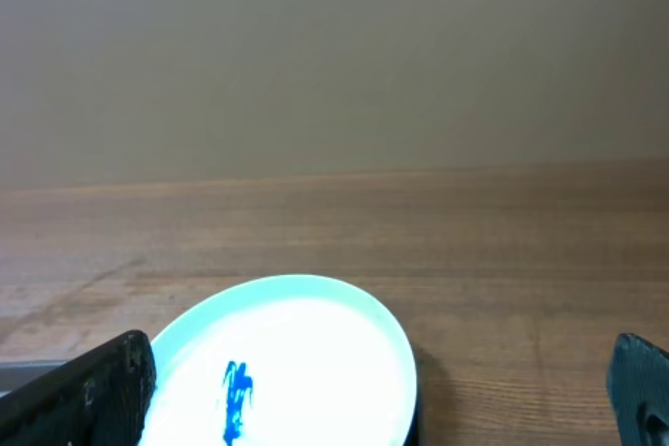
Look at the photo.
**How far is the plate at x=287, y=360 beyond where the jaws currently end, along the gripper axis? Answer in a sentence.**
I'd say 171 mm.

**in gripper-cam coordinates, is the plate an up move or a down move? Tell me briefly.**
Down, in its own frame.

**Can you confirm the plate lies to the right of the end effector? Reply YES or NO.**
NO

